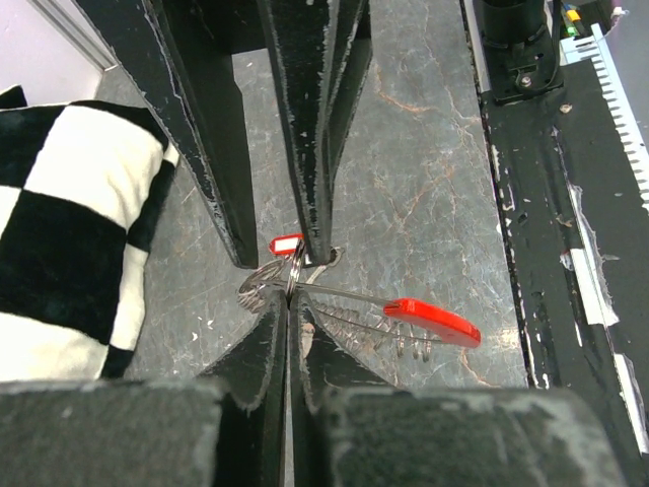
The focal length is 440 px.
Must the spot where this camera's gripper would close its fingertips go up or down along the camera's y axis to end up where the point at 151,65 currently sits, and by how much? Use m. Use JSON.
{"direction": "up", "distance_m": 0.061}

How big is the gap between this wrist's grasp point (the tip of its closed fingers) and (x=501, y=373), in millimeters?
301

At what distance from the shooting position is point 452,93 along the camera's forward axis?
1.754 ft

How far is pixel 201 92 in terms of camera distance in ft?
0.368

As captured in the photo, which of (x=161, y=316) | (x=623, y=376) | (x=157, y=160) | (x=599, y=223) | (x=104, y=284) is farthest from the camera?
(x=157, y=160)

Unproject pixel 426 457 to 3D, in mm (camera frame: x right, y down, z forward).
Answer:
(7, 15, 31)

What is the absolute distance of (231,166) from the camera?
12.7 cm

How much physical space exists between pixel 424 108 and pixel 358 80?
424 millimetres

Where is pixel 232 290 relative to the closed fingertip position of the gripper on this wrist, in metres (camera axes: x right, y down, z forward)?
(-0.100, 0.038, 0.375)

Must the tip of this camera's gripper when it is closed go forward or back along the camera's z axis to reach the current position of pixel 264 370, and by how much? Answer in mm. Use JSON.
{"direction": "back", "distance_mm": 67}

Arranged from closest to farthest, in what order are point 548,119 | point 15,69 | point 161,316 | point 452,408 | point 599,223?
1. point 452,408
2. point 599,223
3. point 548,119
4. point 161,316
5. point 15,69

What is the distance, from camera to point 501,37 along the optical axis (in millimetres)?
506

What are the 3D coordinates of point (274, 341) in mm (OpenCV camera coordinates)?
(-12, 22, 99)

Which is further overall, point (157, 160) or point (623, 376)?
point (157, 160)

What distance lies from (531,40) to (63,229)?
1.893ft

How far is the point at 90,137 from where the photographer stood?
547 millimetres

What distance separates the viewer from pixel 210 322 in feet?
1.691

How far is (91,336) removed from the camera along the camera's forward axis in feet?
1.571

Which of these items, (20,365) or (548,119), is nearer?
(20,365)

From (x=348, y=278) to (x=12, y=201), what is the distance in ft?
1.297

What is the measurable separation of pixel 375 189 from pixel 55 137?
406 mm

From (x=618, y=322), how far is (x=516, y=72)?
28.5 cm

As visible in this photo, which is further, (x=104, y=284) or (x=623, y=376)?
(x=104, y=284)

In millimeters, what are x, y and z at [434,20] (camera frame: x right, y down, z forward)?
(147, -300, 600)

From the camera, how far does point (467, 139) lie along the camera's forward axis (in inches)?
19.64

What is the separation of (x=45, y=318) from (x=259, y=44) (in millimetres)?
428

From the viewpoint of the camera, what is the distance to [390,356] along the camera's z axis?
423mm
